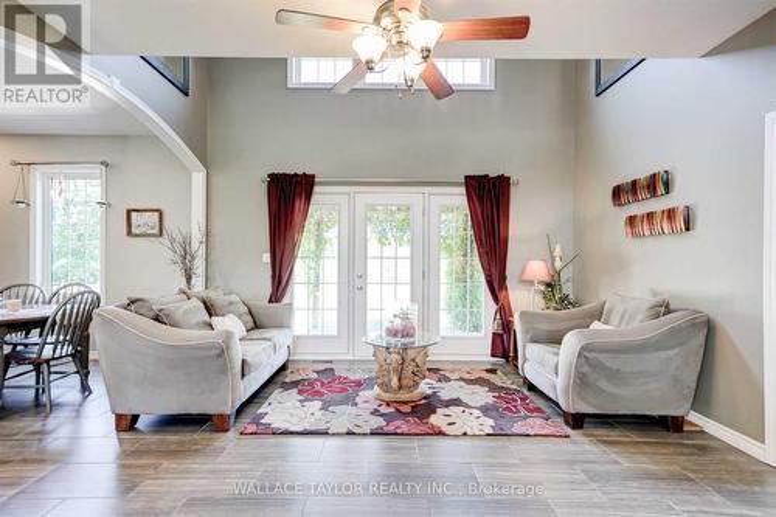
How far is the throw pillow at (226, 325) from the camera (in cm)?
427.7
